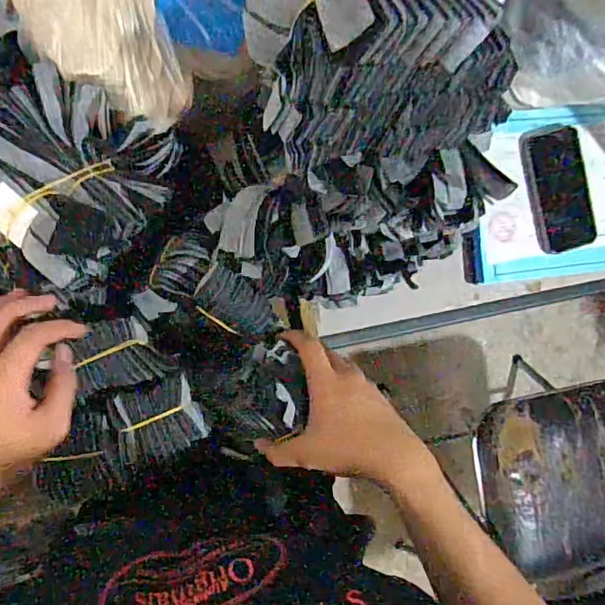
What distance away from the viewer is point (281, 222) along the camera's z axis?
48.2cm

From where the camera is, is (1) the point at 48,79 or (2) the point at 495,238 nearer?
(1) the point at 48,79

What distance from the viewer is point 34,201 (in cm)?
45.1

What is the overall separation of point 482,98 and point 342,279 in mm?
187

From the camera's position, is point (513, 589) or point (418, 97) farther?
point (418, 97)

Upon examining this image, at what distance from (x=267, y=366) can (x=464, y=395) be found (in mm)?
1258

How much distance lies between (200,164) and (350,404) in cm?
26.5

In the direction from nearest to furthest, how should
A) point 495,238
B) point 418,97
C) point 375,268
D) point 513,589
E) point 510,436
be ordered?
point 513,589 → point 418,97 → point 375,268 → point 495,238 → point 510,436

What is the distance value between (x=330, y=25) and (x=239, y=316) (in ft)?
0.775

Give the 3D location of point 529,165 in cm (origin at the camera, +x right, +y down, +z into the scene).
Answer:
(28.2, -16.9, 73.8)

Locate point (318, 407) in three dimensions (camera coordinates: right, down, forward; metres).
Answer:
(0.011, 0.092, 0.450)

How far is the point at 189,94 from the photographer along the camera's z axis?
47.9 centimetres

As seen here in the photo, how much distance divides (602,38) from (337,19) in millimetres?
402

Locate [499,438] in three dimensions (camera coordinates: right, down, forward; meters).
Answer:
(0.409, 0.297, 1.157)

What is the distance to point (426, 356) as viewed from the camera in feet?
5.158

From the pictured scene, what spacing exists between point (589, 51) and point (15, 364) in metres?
0.674

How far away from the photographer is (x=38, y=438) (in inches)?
13.95

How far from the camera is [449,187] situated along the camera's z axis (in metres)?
0.523

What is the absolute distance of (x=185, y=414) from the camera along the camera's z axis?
1.486 feet

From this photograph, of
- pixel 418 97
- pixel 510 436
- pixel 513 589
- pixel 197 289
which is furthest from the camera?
pixel 510 436

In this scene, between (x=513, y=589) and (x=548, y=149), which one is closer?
(x=513, y=589)

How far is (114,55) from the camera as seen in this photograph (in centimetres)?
45.4

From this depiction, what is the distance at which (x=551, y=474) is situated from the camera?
3.781 feet
